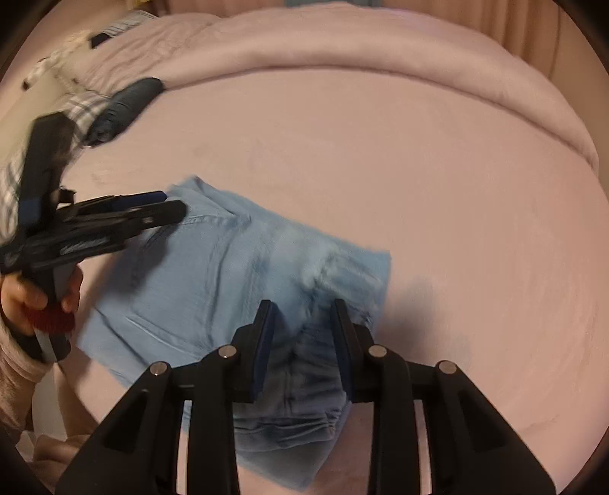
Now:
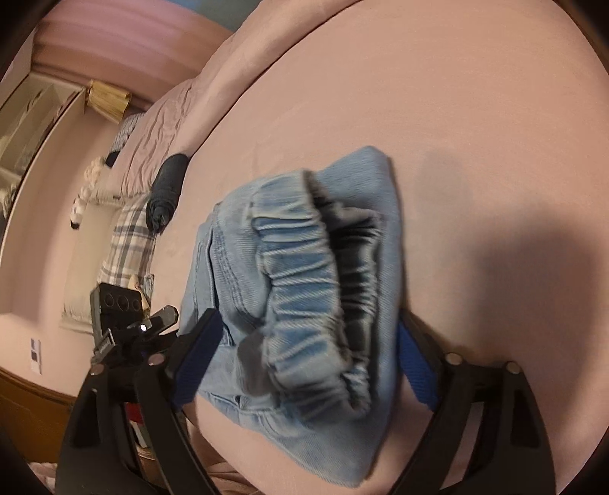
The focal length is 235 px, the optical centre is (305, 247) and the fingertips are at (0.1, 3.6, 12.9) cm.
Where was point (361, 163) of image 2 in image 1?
[380, 263]
